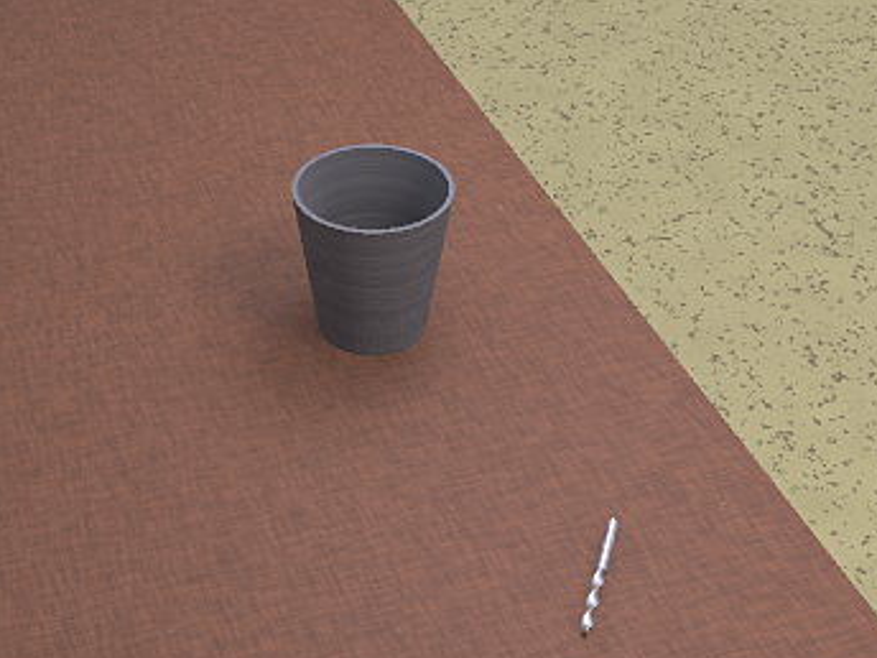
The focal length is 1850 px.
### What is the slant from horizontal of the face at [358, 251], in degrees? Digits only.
82

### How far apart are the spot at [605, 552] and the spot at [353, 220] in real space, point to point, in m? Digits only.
0.260

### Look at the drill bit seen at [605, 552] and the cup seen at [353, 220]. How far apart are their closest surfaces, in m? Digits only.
0.171

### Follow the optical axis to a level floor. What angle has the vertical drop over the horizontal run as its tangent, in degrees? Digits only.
37

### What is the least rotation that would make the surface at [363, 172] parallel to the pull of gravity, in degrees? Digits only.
9

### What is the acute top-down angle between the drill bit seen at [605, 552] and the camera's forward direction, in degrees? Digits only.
13

